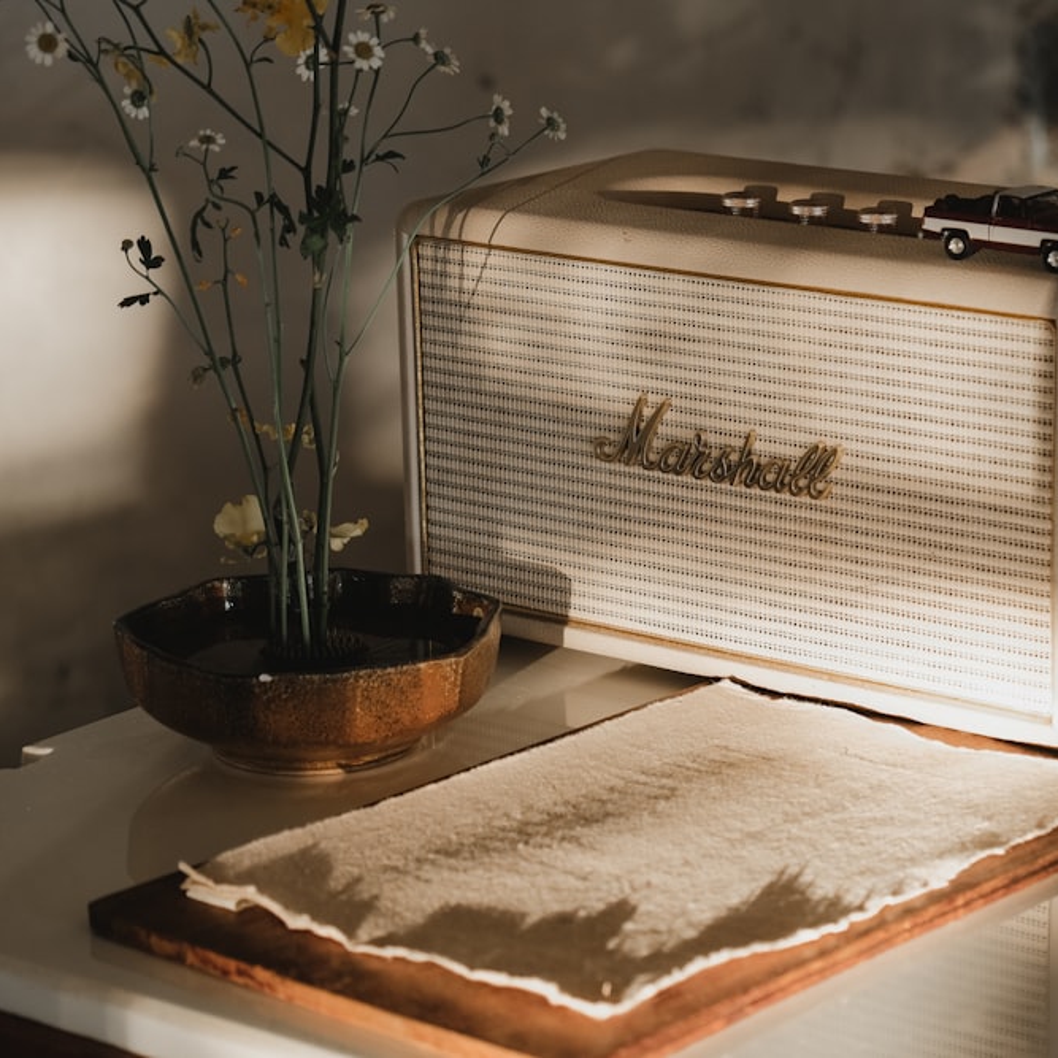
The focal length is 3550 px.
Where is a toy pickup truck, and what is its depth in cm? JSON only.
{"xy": [1022, 226], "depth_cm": 148.2}
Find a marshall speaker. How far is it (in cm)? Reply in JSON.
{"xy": [858, 438], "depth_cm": 152.6}
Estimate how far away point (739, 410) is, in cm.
155.8
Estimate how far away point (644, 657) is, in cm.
161.2
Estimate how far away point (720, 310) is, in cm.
155.0
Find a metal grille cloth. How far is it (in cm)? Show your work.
Pixel: (735, 549)
Opposite edges: (421, 378), (1049, 549)
Apparent span = √((1049 − 421)² + (549 − 378)²) = 651 px
Physical span ≈ 28.7 cm
Depth = focal length × physical span / apparent span = 3550 × 28.7 / 651 = 156.5 cm
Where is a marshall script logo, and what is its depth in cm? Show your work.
Pixel: (716, 457)
Opposite edges: (595, 438), (830, 479)
Apparent span = √((830 − 595)² + (479 − 438)²) = 239 px
Physical span ≈ 10.6 cm
Depth = focal length × physical span / apparent span = 3550 × 10.6 / 239 = 157.4 cm
